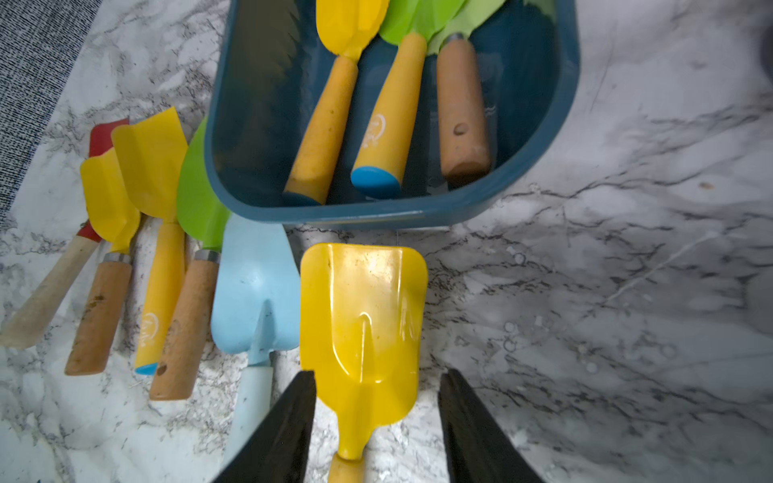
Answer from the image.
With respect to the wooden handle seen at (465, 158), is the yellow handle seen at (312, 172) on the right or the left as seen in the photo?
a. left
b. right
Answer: a.
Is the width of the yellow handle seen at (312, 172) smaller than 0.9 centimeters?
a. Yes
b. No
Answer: b.
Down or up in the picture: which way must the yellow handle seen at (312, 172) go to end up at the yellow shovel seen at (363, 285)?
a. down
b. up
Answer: a.
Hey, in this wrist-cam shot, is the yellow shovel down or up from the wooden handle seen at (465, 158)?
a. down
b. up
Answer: a.
